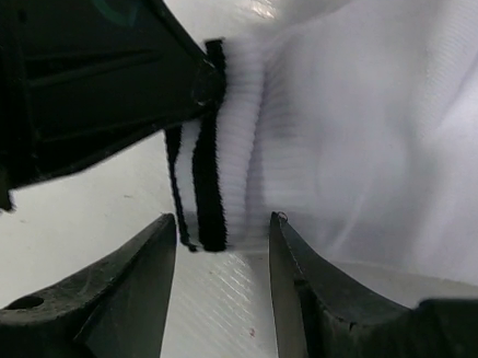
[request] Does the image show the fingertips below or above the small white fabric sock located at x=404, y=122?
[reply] below
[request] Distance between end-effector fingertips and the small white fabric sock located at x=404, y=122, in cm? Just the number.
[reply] 6.9
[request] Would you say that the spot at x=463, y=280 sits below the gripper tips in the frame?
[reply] yes
